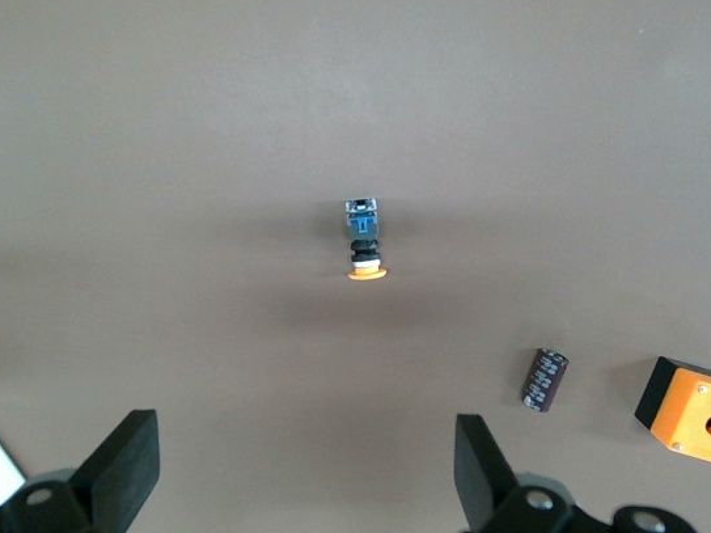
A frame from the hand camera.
1. The spot occupied by the black cylinder seen at (545, 377) is where the orange box seen at (697, 410) needs to end up; what move in the camera's left/right, up/down and forward/back directions gets it there? Round it.
left: 14 centimeters, up: 2 centimeters and forward: 4 centimeters
2. is the orange box seen at (697, 410) left or right of the button in this picture?
right
3. To get the button to the orange box seen at (697, 410), which way does it have to go in the frame: down or up?
down
